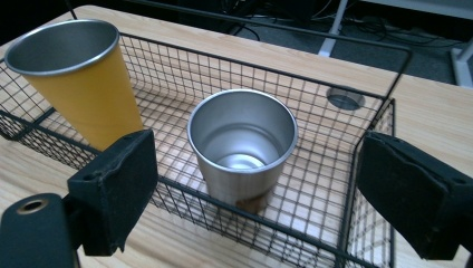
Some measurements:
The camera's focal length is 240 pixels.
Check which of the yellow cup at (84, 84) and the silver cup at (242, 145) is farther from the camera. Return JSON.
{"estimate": "silver cup"}
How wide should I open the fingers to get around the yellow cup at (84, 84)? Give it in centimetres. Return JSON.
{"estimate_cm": 7.9}
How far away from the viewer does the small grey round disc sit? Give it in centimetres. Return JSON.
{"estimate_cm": 31.8}
